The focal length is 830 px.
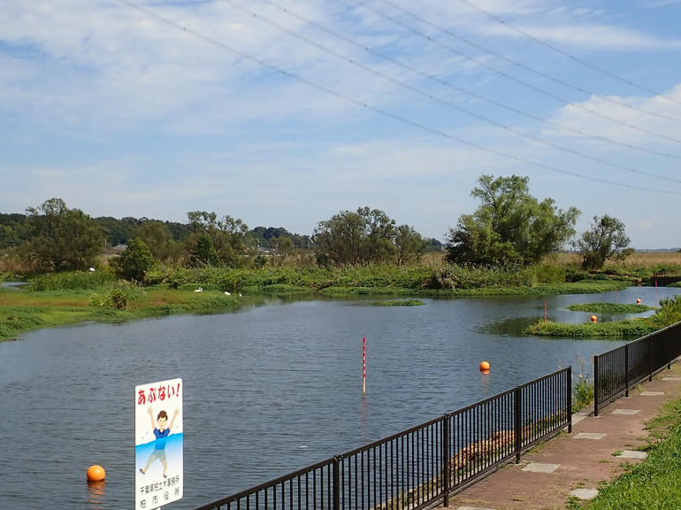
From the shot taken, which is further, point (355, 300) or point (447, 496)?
point (355, 300)

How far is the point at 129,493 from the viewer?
1437cm

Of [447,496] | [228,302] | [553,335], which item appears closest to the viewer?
[447,496]

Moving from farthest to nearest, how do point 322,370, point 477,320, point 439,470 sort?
point 477,320
point 322,370
point 439,470

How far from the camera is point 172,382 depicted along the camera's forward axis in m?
6.61

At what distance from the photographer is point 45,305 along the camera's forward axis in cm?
5594

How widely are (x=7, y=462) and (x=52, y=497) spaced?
2848mm

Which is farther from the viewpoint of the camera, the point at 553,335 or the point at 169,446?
the point at 553,335

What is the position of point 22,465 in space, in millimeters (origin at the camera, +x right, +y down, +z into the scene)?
(-6250, 4132, 16207)

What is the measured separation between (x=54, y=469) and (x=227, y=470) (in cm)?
342

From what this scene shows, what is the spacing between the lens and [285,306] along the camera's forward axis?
6655 cm

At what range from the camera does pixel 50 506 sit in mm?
13630

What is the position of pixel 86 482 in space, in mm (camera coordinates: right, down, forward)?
(-4627, 4131, 15006)

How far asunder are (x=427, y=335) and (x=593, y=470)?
29.7 m

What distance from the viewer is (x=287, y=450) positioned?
55.9 ft

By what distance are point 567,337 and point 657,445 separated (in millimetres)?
26909

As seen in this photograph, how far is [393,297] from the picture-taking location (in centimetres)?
7831

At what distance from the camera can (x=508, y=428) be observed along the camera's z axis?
1282 centimetres

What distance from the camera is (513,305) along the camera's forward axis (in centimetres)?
6345

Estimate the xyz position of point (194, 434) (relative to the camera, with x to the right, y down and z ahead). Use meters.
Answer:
(-3.32, 4.07, 18.73)

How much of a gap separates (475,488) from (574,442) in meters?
3.17

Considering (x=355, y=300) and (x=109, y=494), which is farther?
(x=355, y=300)

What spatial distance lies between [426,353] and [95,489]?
20332 millimetres
